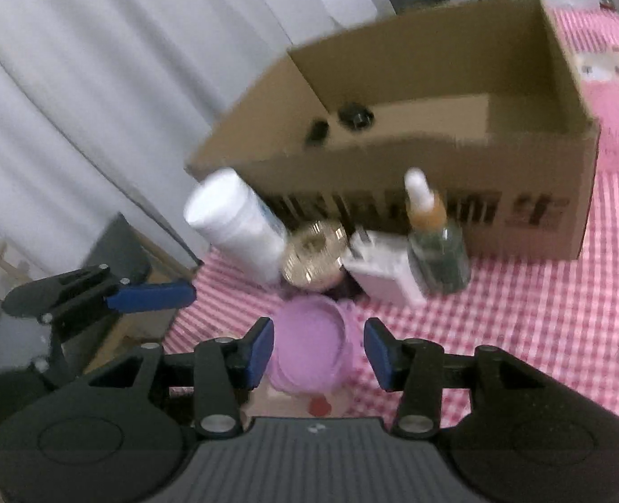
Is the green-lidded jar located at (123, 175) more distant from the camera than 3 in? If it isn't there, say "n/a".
n/a
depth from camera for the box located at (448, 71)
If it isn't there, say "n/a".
11.8 in.
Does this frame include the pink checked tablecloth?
Yes.
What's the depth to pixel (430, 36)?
10.8 in.
